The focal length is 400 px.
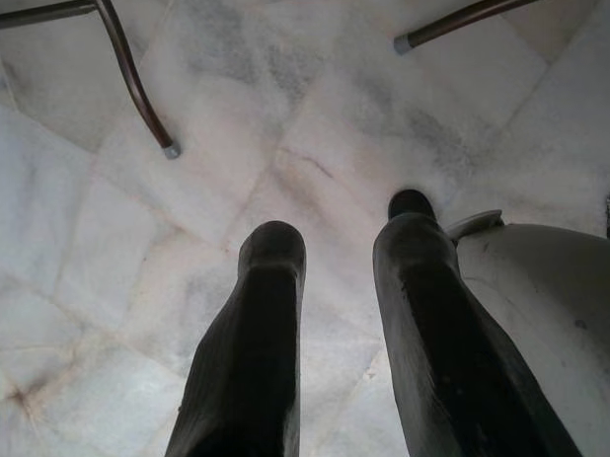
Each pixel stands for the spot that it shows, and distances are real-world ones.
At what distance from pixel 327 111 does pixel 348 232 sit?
7.17 inches

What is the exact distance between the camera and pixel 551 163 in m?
0.55

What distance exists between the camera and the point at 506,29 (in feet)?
1.78

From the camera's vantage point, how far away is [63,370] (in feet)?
2.32

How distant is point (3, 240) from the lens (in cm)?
69.3

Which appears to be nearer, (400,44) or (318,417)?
(400,44)

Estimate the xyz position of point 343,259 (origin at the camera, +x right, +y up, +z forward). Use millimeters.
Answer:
(59, -46, 608)

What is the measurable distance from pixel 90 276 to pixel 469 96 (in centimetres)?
66.0

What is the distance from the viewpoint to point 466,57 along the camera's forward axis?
21.87 inches

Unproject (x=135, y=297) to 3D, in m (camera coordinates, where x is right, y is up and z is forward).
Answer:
(-0.279, -0.114, 0.667)

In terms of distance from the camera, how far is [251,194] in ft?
2.02

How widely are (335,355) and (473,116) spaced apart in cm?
41.0

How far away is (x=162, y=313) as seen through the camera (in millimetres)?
662

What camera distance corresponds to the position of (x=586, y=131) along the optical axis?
0.54 metres

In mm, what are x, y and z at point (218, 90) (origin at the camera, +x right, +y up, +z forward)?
(-130, 209, 606)

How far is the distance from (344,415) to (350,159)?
0.40 m

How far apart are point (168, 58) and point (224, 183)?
20.9cm

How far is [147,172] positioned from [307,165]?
0.835ft

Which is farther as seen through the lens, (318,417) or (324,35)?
(318,417)

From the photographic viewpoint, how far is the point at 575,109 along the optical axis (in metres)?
0.54

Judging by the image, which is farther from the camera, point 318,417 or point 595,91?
point 318,417
